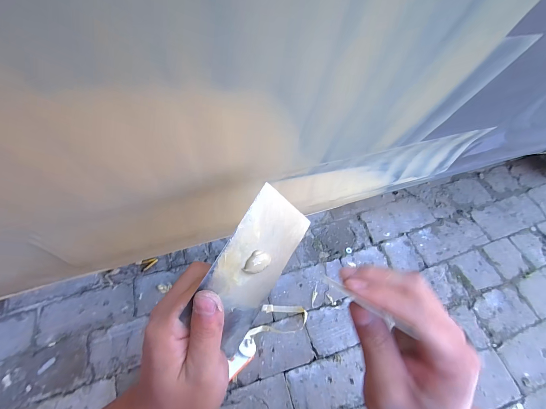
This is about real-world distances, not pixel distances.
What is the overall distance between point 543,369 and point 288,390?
628mm

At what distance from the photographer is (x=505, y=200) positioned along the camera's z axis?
32.32 inches

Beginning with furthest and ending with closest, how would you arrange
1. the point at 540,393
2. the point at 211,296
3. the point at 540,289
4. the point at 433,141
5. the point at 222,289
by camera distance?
1. the point at 540,289
2. the point at 540,393
3. the point at 433,141
4. the point at 222,289
5. the point at 211,296

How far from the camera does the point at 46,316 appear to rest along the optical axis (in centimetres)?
64.8

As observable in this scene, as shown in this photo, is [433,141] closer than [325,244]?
Yes

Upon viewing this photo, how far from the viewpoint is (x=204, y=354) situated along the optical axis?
7.14 inches

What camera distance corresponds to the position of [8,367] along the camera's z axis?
593mm

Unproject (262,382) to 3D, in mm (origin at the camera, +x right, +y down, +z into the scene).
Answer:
(-25, 421, 595)

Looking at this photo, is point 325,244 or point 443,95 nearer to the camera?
point 443,95

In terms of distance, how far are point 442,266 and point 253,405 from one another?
24.52 inches

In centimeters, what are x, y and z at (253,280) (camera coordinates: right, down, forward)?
(-1.7, 6.7, 22.2)

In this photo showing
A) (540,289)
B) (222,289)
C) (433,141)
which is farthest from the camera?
(540,289)

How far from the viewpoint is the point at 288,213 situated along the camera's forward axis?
23.0 centimetres

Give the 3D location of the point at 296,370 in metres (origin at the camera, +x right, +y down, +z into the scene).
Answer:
(0.056, 0.401, 0.608)

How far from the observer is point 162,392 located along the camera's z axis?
0.583 ft

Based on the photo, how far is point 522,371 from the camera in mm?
614

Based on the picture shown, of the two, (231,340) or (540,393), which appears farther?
(540,393)

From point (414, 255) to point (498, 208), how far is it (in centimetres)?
34.3

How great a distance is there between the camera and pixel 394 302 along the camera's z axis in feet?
0.54

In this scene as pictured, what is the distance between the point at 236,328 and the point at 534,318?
876 mm

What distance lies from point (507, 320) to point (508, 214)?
1.085ft

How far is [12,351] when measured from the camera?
60.7 cm

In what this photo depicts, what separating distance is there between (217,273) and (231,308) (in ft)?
0.13
